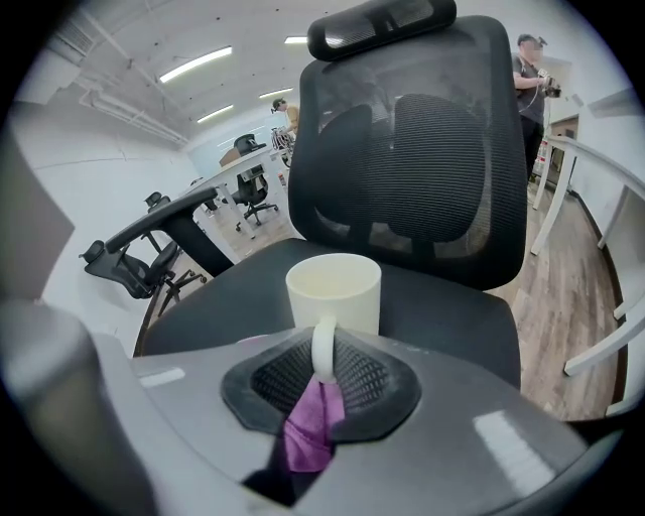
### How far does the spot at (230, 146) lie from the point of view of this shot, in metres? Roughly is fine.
about 3.87 metres

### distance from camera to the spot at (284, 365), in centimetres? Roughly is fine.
about 7 centimetres

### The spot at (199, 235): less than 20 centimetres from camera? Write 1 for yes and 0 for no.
0

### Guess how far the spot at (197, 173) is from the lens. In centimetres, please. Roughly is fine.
about 382 centimetres

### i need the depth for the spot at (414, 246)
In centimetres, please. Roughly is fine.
about 24 centimetres

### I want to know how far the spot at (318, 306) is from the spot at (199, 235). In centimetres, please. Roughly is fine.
about 31 centimetres

